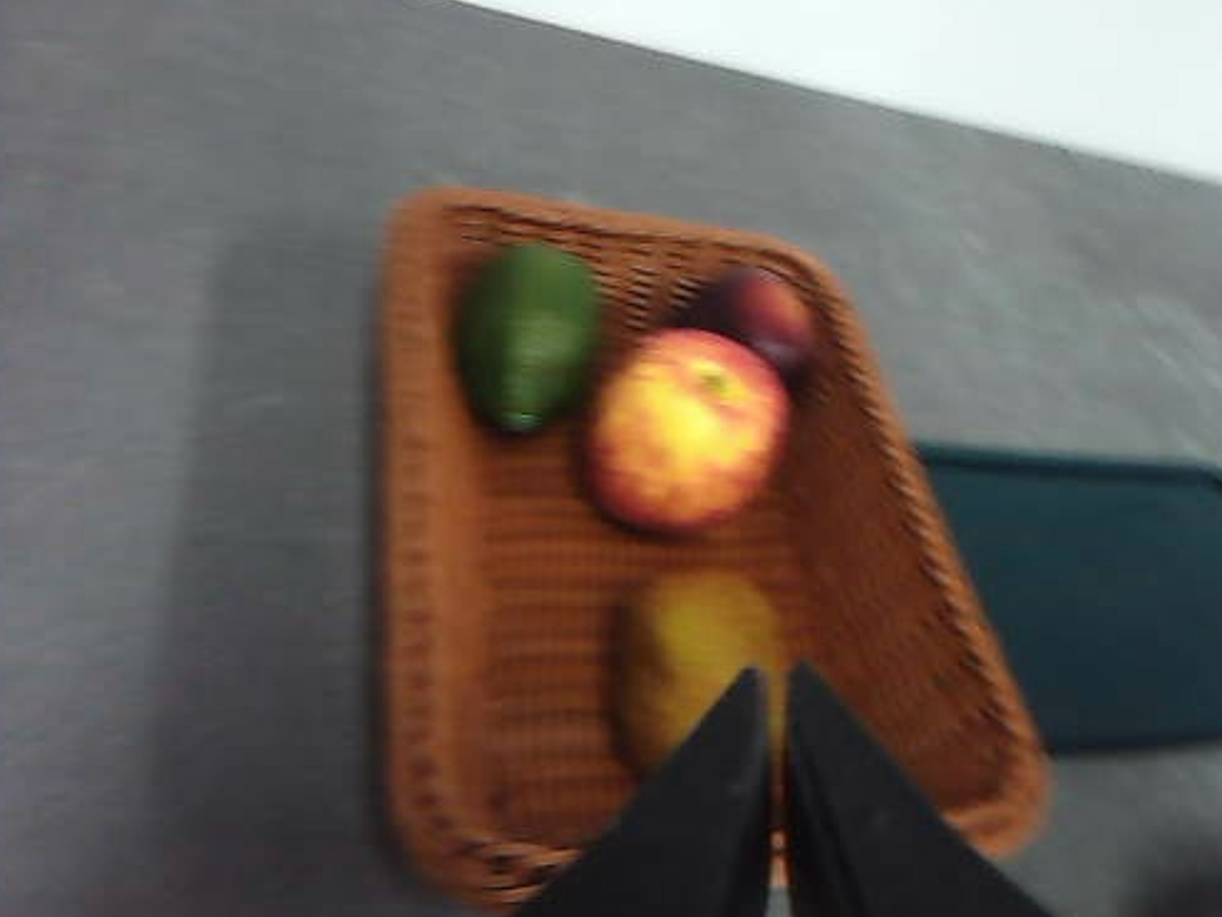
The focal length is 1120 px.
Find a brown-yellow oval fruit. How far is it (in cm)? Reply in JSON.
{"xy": [696, 667], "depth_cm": 34.0}
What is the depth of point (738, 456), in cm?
39.5
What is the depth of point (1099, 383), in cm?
65.5
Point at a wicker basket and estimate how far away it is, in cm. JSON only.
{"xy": [438, 652], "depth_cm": 30.7}
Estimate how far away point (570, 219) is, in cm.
46.3
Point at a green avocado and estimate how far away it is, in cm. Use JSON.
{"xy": [525, 336], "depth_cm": 41.0}
